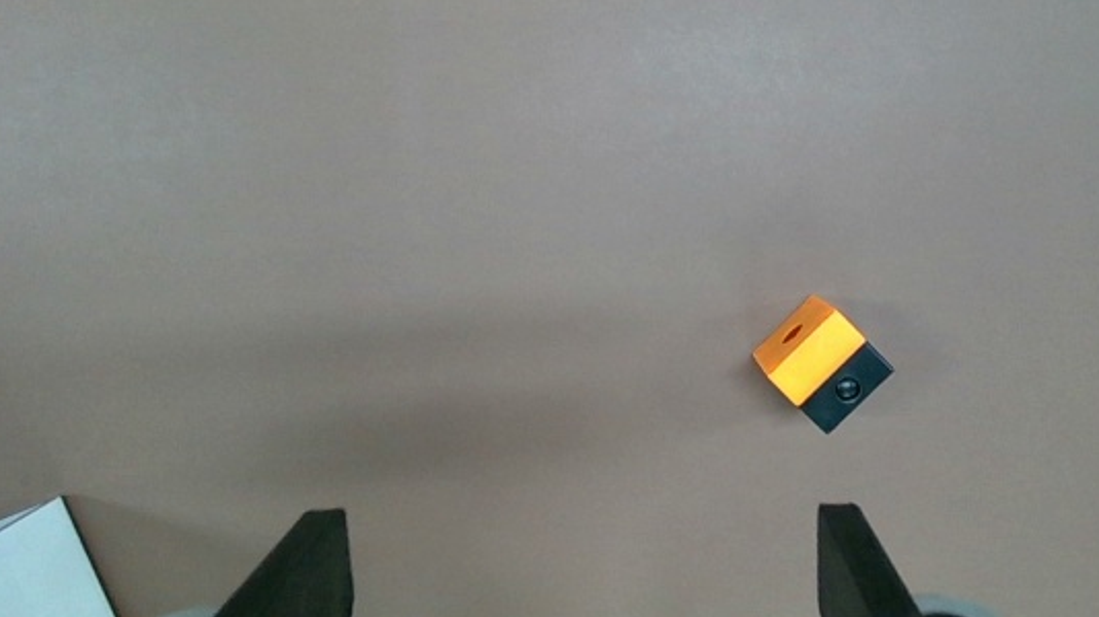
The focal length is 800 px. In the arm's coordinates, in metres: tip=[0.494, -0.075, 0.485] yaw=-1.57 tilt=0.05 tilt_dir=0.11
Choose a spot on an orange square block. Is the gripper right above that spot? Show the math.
Orange square block: at (818, 363)
Going straight down, the gripper lands at: (621, 260)
Gap right in the picture: about 0.145 m
Gap up in the picture: about -0.069 m
Picture right, in the arm's axes = (cos(yaw), sin(yaw)) = (cos(-1.57), sin(-1.57)) = (0.001, -1.000)
Picture up, in the arm's axes = (-sin(yaw), cos(yaw)) = (1.000, 0.001)
Move = gap right * picture right + gap up * picture up = 0.145 * (0.001, -1.000) + (-0.069) * (1.000, 0.001) = (-0.069, -0.145) m
New position = tip + move = (0.494, -0.075) + (-0.069, -0.145) = (0.425, -0.220) m
Length of the move = sqrt((-0.069)^2 + (-0.145)^2) = 0.161 m
Lined up (within 0.02 m)? 0.161 >= 0.02, so no
